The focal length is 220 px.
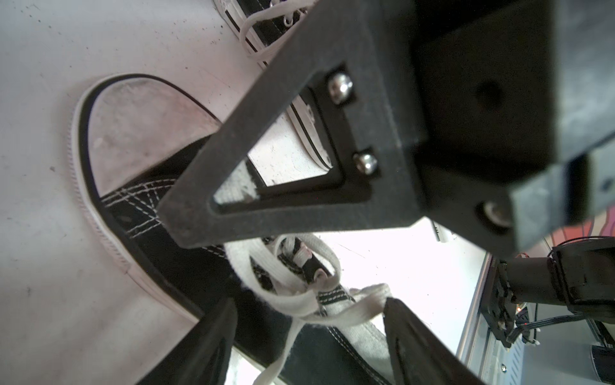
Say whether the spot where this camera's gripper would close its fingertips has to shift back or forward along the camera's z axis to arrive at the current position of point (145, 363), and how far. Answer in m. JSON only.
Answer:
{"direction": "forward", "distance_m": 0.020}

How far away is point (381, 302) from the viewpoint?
10.0 centimetres

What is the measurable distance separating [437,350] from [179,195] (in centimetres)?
8.8

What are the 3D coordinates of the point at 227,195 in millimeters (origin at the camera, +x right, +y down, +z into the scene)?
(-26, 2, 70)

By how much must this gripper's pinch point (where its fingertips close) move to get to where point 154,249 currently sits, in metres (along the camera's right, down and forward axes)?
(-0.078, -0.022, 0.014)

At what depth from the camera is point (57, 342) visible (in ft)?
0.333

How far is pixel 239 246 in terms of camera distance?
0.077 metres

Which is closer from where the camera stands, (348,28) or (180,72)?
(348,28)

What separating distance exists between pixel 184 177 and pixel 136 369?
0.388 feet

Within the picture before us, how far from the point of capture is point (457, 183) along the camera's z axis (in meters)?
0.052

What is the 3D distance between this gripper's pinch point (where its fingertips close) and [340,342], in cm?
7.3

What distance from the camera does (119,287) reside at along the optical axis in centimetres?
11.7

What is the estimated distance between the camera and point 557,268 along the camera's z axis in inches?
11.70

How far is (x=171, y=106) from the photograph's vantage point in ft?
0.385

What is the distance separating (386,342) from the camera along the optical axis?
5.84 inches

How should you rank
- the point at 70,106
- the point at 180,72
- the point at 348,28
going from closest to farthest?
the point at 348,28 → the point at 70,106 → the point at 180,72

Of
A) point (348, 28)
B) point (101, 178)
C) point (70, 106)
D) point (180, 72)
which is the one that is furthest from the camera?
point (180, 72)

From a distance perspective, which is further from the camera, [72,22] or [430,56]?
[72,22]

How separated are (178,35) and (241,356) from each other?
0.741 feet

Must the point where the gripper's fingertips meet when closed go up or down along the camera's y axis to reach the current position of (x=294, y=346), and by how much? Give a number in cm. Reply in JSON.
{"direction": "down", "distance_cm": 4.3}

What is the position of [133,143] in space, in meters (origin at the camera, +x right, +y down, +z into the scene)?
(-0.088, -0.021, 0.108)

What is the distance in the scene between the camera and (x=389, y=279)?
22.7 cm

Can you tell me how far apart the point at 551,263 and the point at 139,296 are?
0.478 metres

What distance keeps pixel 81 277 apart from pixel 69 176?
52mm

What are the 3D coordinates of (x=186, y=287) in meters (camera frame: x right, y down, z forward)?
(-0.064, 0.049, 0.113)

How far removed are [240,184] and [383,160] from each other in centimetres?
4.5

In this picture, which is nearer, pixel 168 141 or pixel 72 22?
pixel 168 141
